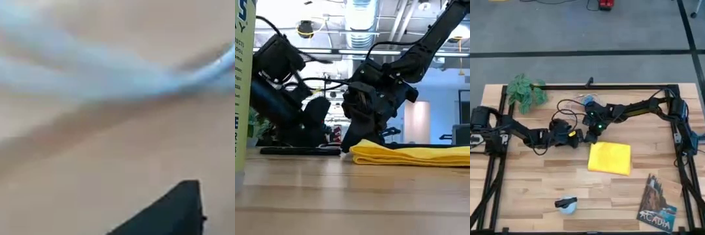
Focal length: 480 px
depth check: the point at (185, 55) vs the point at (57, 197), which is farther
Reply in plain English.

The more distant is the point at (185, 55).

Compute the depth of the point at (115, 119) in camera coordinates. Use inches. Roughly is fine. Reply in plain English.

Maybe 6 in.

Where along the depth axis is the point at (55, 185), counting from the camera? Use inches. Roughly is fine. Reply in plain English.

5 in, roughly.

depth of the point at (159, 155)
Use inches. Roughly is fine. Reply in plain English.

Looks like 5 in.

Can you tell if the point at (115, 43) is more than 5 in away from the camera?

yes

